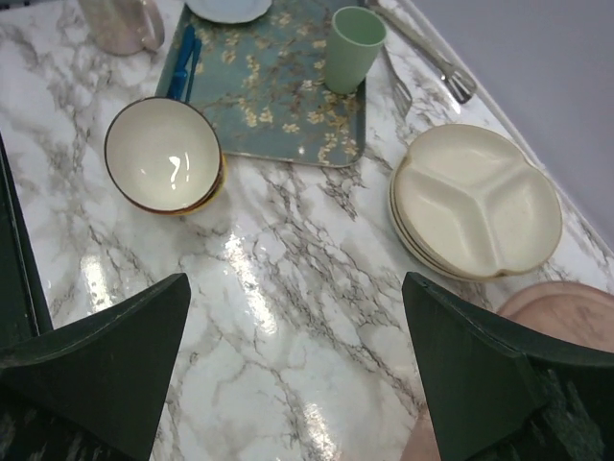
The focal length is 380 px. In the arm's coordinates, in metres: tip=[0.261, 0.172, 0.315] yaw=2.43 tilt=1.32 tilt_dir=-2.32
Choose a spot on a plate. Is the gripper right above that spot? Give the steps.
Plate: at (481, 210)
Where the gripper would land: (261, 367)
Gap right in the picture ≈ 0.252 m
Gap up in the picture ≈ 0.171 m
Picture right, in the arm's axes = (cos(yaw), sin(yaw)) = (cos(2.43), sin(2.43)) = (-0.757, 0.653)
Picture up, in the arm's axes = (-sin(yaw), cos(yaw)) = (-0.653, -0.757)
Move = gap right × picture right + gap up × picture up = 0.252 × (-0.757, 0.653) + 0.171 × (-0.653, -0.757) = (-0.302, 0.035) m
Goal = tip + move = (0.261, 0.172) + (-0.302, 0.035) = (-0.041, 0.207) m
Length of the move = √((-0.302)² + 0.035²) = 0.304 m
Lined up (within 0.02 m)? 0.304 ≥ 0.02, so no
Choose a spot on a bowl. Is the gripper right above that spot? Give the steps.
Bowl: at (163, 153)
Where the gripper would land: (261, 367)
Gap right in the picture ≈ -0.115 m
Gap up in the picture ≈ 0.196 m
Picture right, in the arm's axes = (cos(yaw), sin(yaw)) = (cos(2.43), sin(2.43)) = (-0.757, 0.653)
Picture up, in the arm's axes = (-sin(yaw), cos(yaw)) = (-0.653, -0.757)
Move = gap right × picture right + gap up × picture up = -0.115 × (-0.757, 0.653) + 0.196 × (-0.653, -0.757) = (-0.041, -0.223) m
Goal = tip + move = (0.261, 0.172) + (-0.041, -0.223) = (0.220, -0.051) m
Length of the move = √((-0.041)² + (-0.223)²) = 0.227 m
Lined up (within 0.02 m)? 0.227 ≥ 0.02, so no
